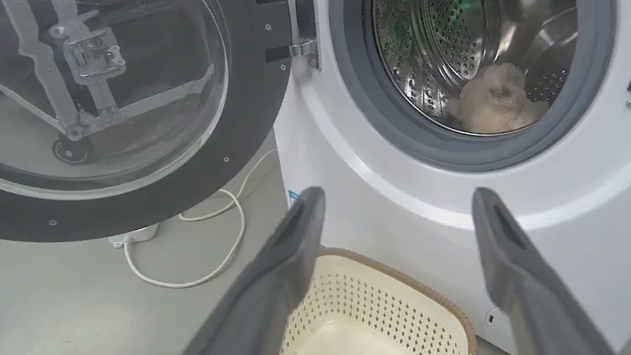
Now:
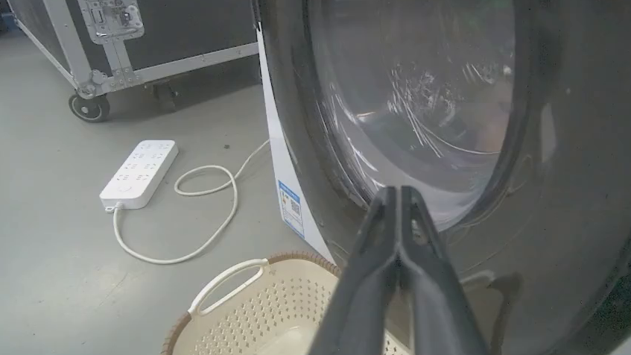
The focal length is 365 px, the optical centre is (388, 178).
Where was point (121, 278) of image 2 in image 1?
[147, 306]
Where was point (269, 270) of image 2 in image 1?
hidden
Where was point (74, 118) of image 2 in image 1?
[58, 163]
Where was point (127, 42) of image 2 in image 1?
[110, 80]
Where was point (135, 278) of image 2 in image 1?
[162, 304]
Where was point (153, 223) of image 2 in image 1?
[166, 251]
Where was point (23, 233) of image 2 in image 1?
[34, 280]
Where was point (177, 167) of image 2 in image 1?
hidden
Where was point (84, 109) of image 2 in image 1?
[68, 152]
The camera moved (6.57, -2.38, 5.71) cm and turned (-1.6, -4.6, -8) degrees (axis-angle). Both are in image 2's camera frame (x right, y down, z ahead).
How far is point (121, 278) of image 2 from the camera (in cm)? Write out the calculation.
Match in image 1: (147, 306)
Lens distortion: small
With the camera's turn undone = (147, 306) rotated by (1.6, 4.6, 8) degrees = (175, 258)
Shift in x = 175 − 121 = 54 px
Pixels from centre = 175 − 388 = -213 px
Depth = (focal length × move right − pixels from centre × move ahead) / shift = (365 × 6.57 − (-213) × 5.71) / 54 = (2398.05 − (-1216.23)) / 54 = 3614.28 / 54 = 66.9 cm
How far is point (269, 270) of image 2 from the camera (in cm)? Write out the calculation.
Match in image 1: hidden, so can't triangulate
Estimated depth ≈ 53.0 cm
